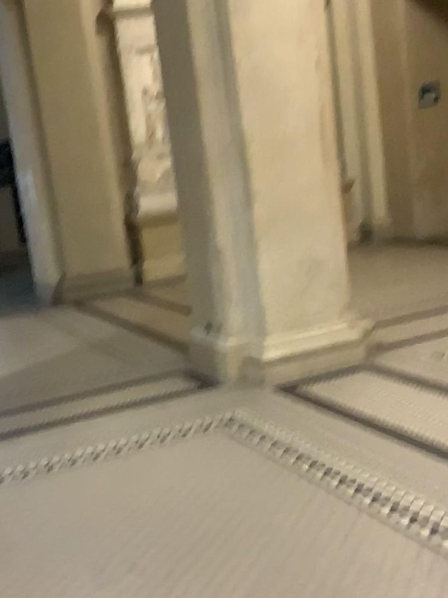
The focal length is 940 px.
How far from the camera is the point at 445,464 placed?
4139 millimetres

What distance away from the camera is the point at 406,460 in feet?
13.9

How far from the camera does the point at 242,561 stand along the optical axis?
3386 millimetres

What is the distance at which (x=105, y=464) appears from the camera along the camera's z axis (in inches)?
181

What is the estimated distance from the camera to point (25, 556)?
11.9 ft
